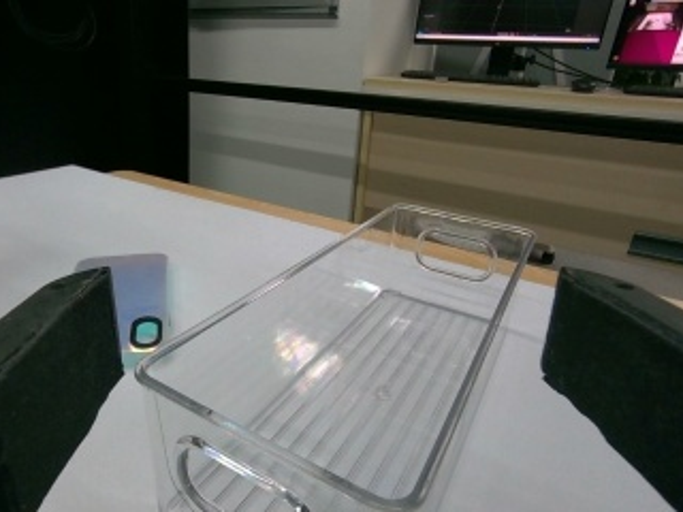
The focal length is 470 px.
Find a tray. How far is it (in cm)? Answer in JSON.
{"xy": [316, 389], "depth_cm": 25.6}
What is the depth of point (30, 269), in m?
0.378
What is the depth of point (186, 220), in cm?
50.9
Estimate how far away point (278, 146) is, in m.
1.706
